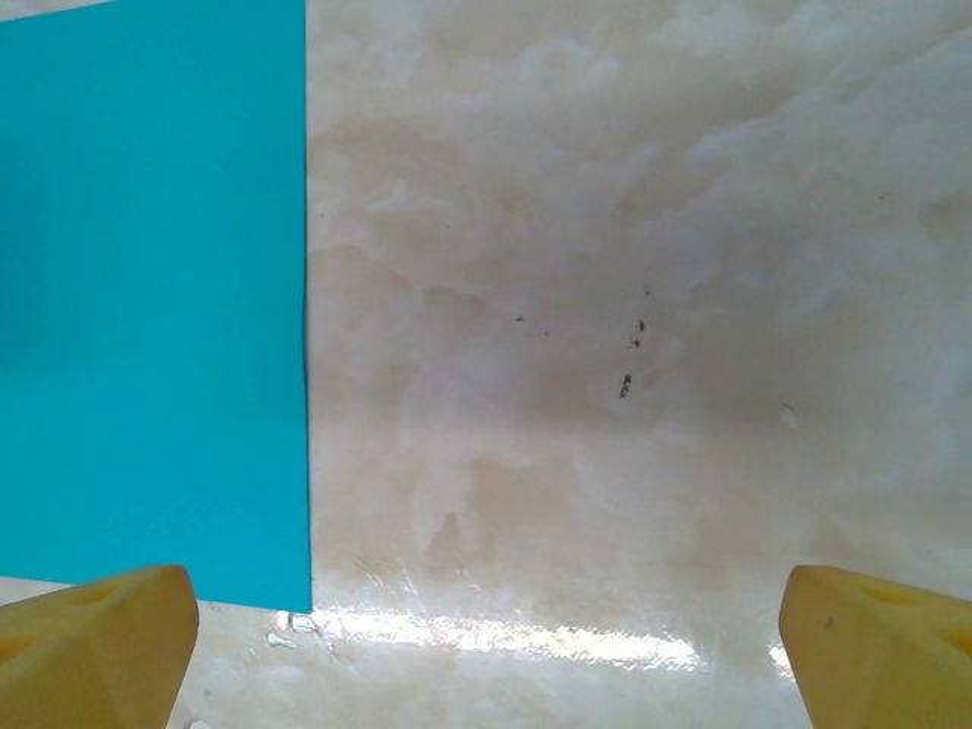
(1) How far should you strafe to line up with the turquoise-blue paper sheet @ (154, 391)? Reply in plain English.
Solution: Close to 4.3 inches left.
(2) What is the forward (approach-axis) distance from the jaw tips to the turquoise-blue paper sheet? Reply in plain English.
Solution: 4.1 inches in the pointing direction.
